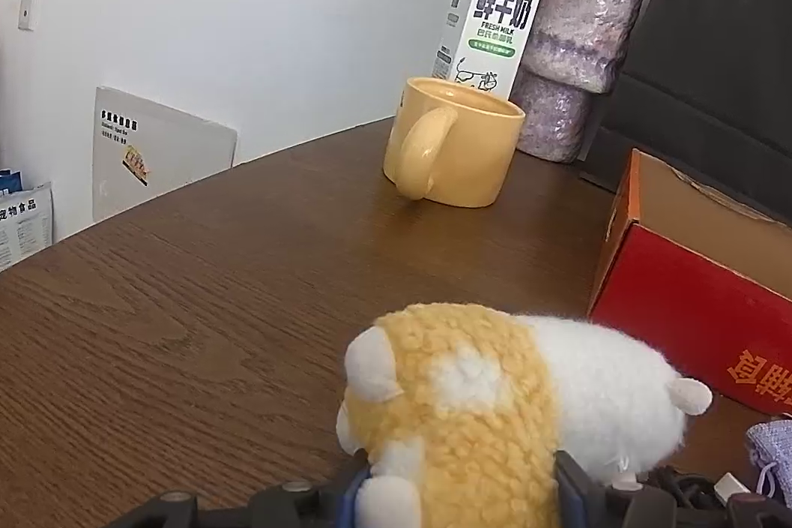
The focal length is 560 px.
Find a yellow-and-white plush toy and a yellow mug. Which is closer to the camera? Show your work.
Yellow-and-white plush toy: pixel (461, 404), depth ≈ 13.2 cm
Yellow mug: pixel (452, 140), depth ≈ 37.5 cm
Depths: 13.2 < 37.5
Closer to the camera: yellow-and-white plush toy
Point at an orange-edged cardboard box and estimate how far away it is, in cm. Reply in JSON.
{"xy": [739, 299], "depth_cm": 26.6}
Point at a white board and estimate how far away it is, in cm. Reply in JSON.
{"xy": [149, 150], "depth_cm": 92.4}
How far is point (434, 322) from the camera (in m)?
0.149
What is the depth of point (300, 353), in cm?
22.6
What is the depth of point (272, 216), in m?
0.316
